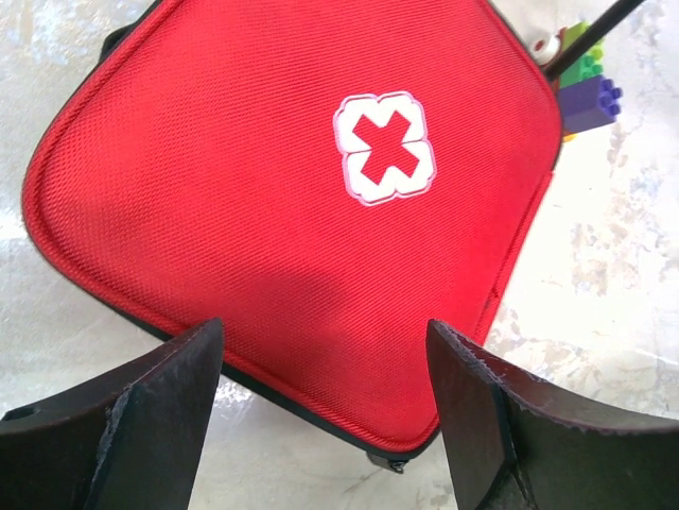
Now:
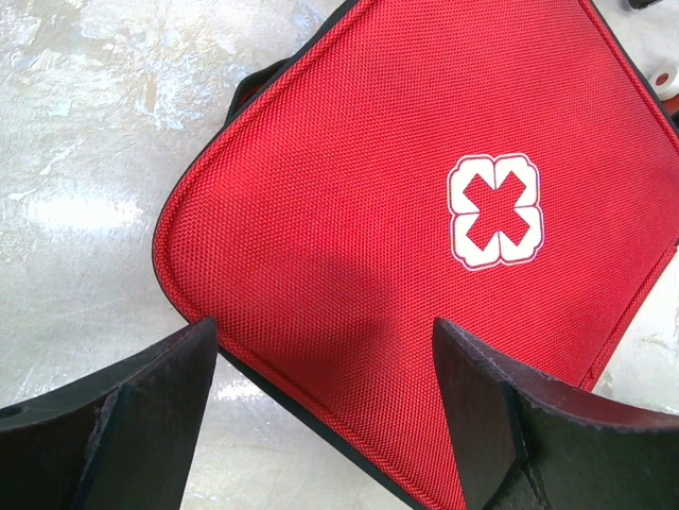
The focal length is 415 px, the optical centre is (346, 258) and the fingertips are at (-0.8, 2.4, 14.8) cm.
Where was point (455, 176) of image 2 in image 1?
[341, 117]
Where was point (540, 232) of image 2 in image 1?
[431, 164]
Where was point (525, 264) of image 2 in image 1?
[421, 195]
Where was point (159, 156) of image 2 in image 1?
[41, 92]
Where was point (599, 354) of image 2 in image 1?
[500, 274]
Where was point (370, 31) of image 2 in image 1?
out of view
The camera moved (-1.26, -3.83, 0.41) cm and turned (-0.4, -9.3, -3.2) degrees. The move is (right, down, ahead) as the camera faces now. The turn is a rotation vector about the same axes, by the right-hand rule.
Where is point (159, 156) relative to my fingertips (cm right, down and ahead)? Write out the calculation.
Match in image 1: (41, 92)
Lens distortion: small
Corrected for the turn = (41, 92) rotated by (0.4, 9.3, 3.2) degrees = (142, 91)
Disparity in y = 91 - 156 = -65 px
Pixels from centre = 91 - 258 = -167 px
Depth = (focal length * move down - pixels from centre * move ahead) / disparity = (415 * (-3.83) - (-167) * 0.41) / (-65) = (-1589.45 - (-68.47)) / (-65) = -1520.98 / (-65) = 23.4 cm
Right of the camera = (x - centre x) * depth / focal length = (159 - 346) * 23.4 / 415 = -10.5 cm
Down from the camera = (y - centre y) * depth / focal length = (156 - 258) * 23.4 / 415 = -5.8 cm
Offset = (right, down, depth) - fingertips = (-10.5, -5.8, 23.4) - (-0.8, 2.4, 14.8) = (-9.7, -8.2, 8.6) cm
Is that point where the fingertips would close? no
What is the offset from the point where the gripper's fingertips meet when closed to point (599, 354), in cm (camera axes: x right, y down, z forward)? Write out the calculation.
Match in image 1: (500, 274)
Lens distortion: small
Corrected for the turn = (500, 274) rotated by (0.4, 9.3, 3.2) degrees = (581, 283)
Disparity in y = 283 - 354 = -71 px
Pixels from centre = 283 - 258 = 25 px
Depth = (focal length * move down - pixels from centre * move ahead) / disparity = (415 * (-3.83) - 25 * 0.41) / (-71) = (-1589.45 - 10.25) / (-71) = -1599.7 / (-71) = 22.5 cm
Right of the camera: about 13.9 cm
Down from the camera: about 5.3 cm
Offset = (right, down, depth) - fingertips = (13.9, 5.3, 22.5) - (-0.8, 2.4, 14.8) = (14.7, 2.9, 7.7) cm
Is that point where the fingertips would close? no
